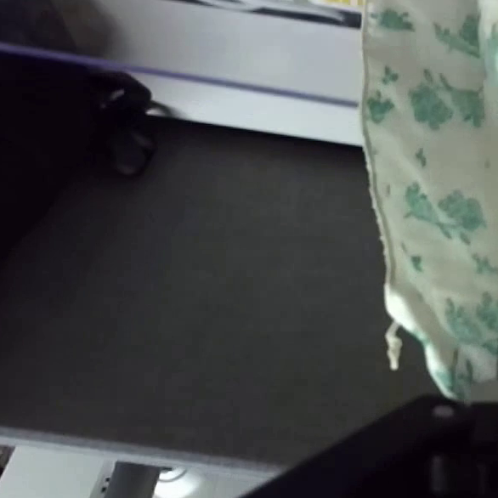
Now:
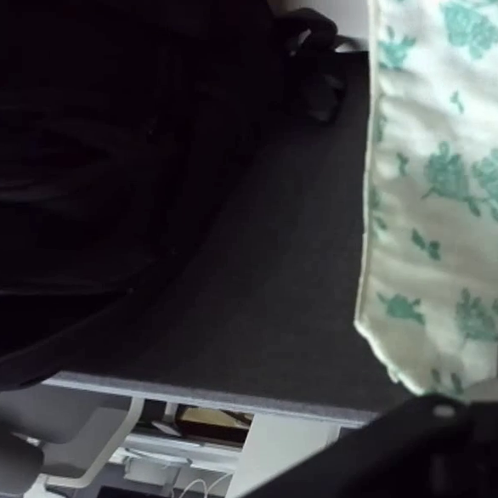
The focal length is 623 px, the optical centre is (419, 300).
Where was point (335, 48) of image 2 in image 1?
[146, 110]
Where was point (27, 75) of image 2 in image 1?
out of view
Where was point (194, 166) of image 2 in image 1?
out of view
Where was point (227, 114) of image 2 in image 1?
[32, 160]
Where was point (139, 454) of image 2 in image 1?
out of view
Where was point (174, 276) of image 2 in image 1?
out of view
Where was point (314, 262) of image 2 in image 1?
[107, 306]
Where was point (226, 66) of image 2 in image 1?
[35, 114]
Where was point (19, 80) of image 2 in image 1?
out of view
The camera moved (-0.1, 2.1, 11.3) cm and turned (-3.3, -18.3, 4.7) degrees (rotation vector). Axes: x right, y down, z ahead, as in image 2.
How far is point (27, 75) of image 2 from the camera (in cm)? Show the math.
In image 1: out of view, so can't triangulate
Estimated depth ~ 55.5 cm
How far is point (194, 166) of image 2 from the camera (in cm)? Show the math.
In image 1: out of view, so can't triangulate
Estimated depth ~ 54.2 cm
